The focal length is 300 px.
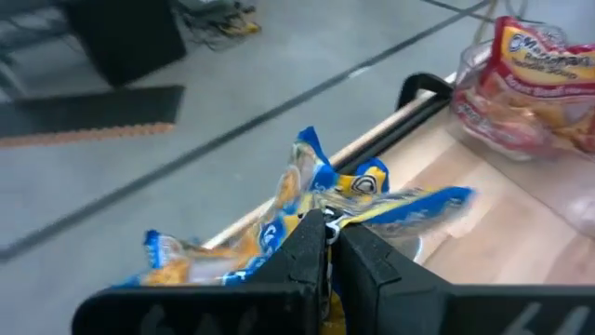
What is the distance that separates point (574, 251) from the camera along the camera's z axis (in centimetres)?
30.6

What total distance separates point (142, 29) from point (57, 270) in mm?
1618

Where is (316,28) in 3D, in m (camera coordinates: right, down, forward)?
(0.142, -1.231, 2.607)

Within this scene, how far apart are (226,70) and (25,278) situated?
166.7cm

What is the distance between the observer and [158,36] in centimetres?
217.4

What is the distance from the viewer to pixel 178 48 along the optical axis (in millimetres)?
2341

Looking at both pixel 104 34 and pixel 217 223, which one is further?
pixel 104 34

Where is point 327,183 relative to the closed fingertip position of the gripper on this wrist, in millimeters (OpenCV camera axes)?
(10, -9, 115)

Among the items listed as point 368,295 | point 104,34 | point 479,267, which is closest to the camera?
point 368,295

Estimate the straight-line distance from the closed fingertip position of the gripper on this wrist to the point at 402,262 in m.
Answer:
0.04

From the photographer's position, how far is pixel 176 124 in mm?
1857

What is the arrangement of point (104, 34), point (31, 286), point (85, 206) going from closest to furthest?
point (31, 286), point (85, 206), point (104, 34)

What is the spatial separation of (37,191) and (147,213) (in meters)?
0.68

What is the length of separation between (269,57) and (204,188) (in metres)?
1.29

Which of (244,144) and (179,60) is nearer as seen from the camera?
(244,144)

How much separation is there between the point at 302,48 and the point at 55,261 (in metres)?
2.06

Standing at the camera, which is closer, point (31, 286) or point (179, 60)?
point (31, 286)

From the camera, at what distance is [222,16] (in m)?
2.84

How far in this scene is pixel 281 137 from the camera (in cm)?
172.8

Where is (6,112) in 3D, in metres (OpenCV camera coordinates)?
(-2.022, -0.401, 2.059)

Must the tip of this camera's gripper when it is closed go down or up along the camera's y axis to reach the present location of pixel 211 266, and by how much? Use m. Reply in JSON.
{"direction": "down", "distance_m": 0.046}

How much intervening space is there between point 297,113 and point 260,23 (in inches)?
53.57

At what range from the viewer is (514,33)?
35.5cm

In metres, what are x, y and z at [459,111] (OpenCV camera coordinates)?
(0.214, -0.079, 0.402)

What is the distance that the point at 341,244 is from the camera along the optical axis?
8.4 cm

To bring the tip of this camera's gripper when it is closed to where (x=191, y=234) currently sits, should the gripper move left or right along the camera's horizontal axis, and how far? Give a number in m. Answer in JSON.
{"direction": "left", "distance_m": 0.496}

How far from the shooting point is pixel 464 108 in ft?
1.30
